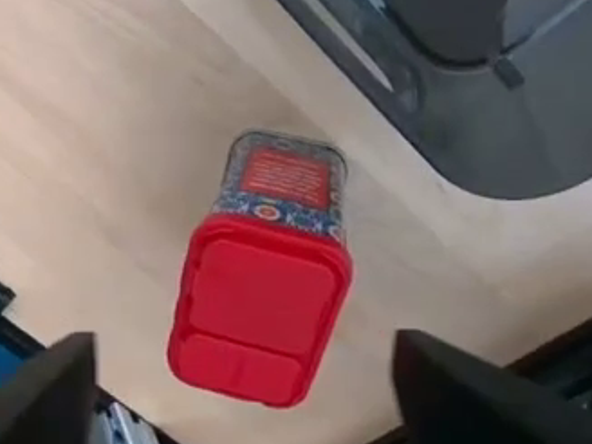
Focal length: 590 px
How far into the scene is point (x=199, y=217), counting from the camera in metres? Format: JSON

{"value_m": 0.252}

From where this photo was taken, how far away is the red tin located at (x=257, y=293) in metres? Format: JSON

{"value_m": 0.171}

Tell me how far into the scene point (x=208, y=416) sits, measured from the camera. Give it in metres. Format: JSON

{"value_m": 0.309}

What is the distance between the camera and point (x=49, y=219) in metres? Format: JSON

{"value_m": 0.257}

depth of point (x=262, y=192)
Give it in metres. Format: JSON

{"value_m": 0.184}

